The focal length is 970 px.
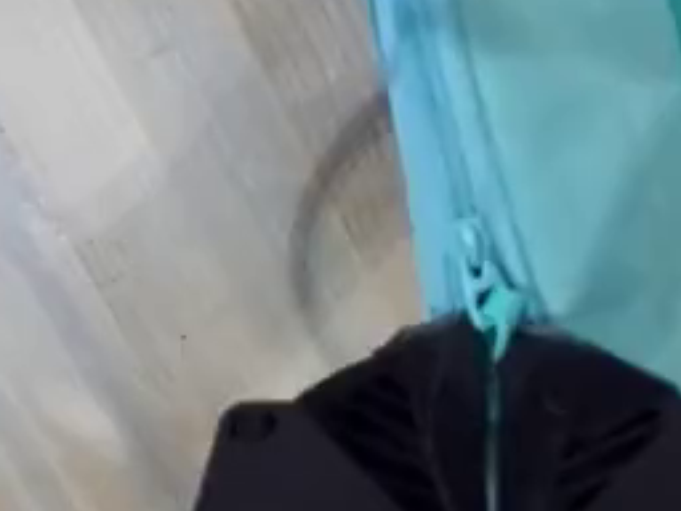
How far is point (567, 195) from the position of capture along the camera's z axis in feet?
0.701

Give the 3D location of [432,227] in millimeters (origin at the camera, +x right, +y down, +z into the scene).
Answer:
(21, -6, 219)

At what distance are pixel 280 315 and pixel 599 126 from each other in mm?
147

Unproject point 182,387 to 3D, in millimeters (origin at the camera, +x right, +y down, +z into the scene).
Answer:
(-53, 46, 346)

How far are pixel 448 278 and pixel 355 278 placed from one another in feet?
0.338

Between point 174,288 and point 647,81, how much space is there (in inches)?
7.03

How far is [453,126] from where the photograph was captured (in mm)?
195

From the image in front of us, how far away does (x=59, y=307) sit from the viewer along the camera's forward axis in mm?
352

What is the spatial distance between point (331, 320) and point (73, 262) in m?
0.092

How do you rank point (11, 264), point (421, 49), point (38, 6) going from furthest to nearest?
point (11, 264)
point (38, 6)
point (421, 49)

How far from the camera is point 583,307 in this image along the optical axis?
0.213 m

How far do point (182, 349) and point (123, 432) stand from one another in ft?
0.136

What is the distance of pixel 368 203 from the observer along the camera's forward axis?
0.308 m

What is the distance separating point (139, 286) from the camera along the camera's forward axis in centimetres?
34.1

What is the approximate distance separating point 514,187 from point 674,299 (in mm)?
52

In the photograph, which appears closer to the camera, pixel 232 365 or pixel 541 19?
pixel 541 19

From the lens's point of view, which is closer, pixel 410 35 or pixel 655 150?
pixel 410 35

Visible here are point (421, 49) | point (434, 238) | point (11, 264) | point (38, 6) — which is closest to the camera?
point (421, 49)

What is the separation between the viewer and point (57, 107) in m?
0.333

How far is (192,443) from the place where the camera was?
0.351 meters

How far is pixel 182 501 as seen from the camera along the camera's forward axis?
359 mm

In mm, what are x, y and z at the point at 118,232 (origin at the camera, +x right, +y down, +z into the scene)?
(-72, -7, 338)
